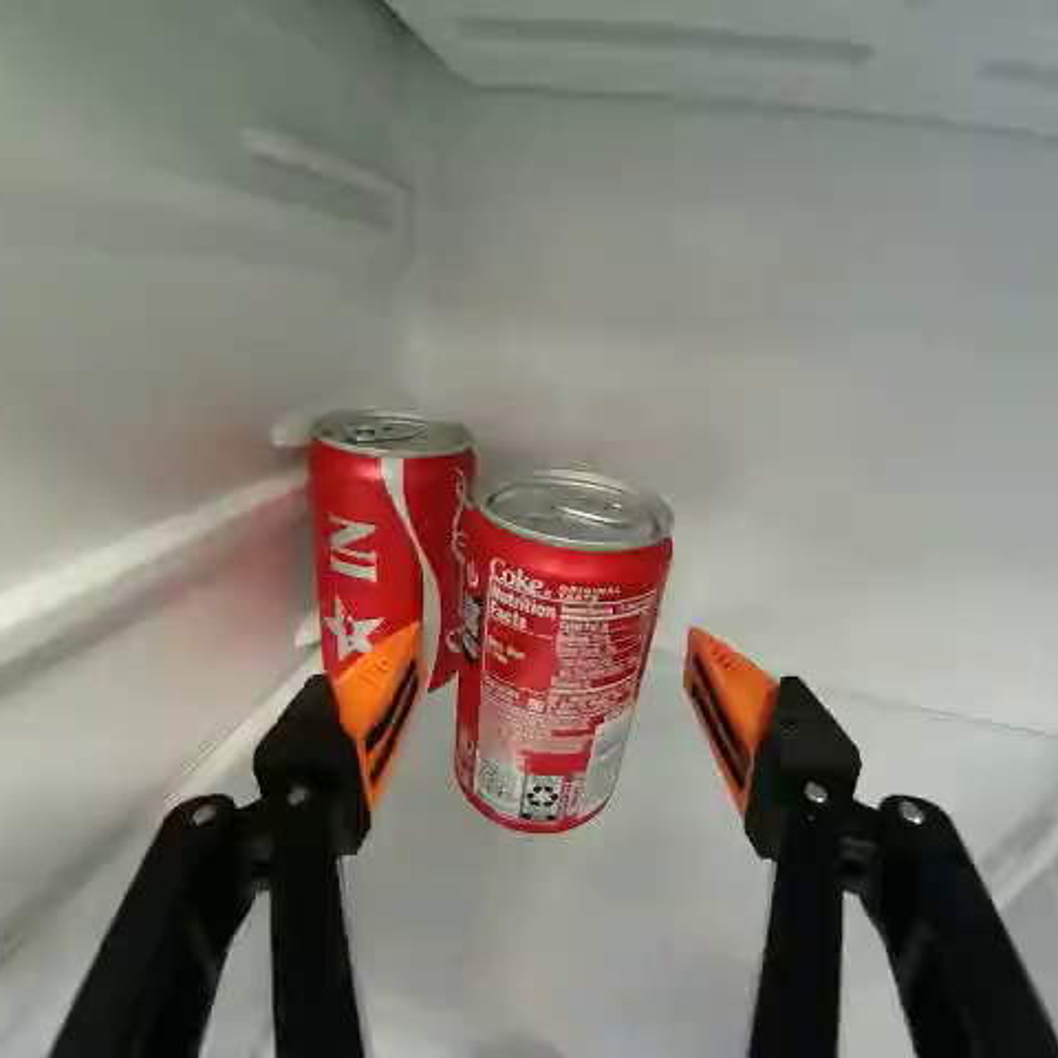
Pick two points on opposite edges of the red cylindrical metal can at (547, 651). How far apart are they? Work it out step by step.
True span ≈ 5.1 cm
Endpoints: (463, 645), (644, 658)
Span in the image = √((644 - 463)² + (658 - 645)²) = 181 px
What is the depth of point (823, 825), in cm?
11.1
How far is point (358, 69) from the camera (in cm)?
17.5
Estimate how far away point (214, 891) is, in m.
0.106
